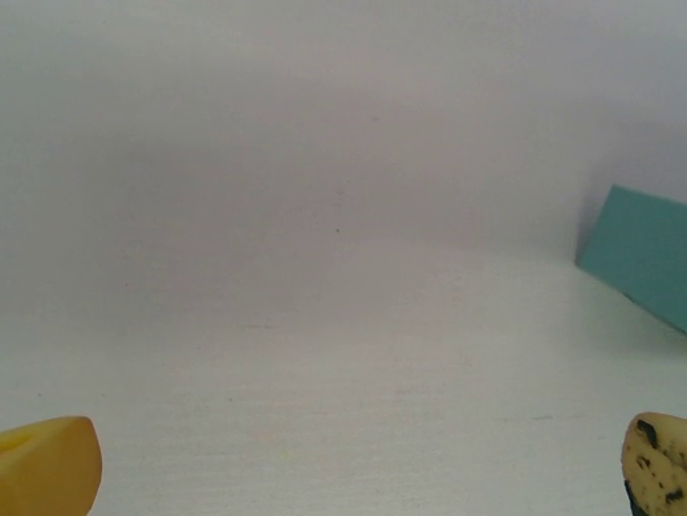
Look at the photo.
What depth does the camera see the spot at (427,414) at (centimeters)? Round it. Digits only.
20
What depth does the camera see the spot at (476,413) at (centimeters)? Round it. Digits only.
21
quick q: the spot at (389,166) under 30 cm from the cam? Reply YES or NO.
YES
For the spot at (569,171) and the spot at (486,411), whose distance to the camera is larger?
spot at (569,171)
